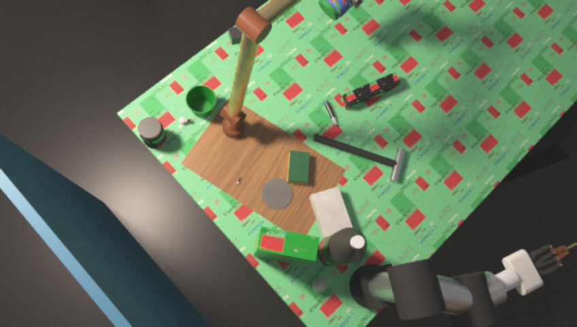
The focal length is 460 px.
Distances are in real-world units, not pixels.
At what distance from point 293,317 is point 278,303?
0.283 feet

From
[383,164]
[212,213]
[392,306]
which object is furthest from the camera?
[392,306]

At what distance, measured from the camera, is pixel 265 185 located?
1409 mm

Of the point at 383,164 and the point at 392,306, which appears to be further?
the point at 392,306

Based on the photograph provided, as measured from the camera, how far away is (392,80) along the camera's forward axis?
4.949 ft

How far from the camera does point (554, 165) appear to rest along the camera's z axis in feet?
7.442

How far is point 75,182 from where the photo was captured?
6.520ft

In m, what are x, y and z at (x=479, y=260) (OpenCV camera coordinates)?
(0.870, 0.442, 2.100)

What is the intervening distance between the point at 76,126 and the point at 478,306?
178.5cm

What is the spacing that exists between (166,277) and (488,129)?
4.362ft

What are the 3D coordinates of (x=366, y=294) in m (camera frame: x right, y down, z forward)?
(0.213, 0.358, 1.259)

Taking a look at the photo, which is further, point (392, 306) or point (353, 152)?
point (392, 306)

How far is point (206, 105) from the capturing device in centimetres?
145.5

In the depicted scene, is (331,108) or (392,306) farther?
(392,306)

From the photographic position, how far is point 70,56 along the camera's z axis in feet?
6.994

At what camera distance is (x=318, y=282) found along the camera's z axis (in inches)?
51.84

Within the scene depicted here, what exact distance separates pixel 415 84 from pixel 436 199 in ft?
1.302

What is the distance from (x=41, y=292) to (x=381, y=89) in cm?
154.6

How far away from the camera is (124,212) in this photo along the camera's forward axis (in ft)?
6.489

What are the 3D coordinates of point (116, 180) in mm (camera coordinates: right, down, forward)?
(-752, 73, 2009)

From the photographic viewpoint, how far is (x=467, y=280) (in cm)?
98.8

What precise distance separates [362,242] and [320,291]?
0.305m

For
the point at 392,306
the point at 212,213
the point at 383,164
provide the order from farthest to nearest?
1. the point at 392,306
2. the point at 383,164
3. the point at 212,213
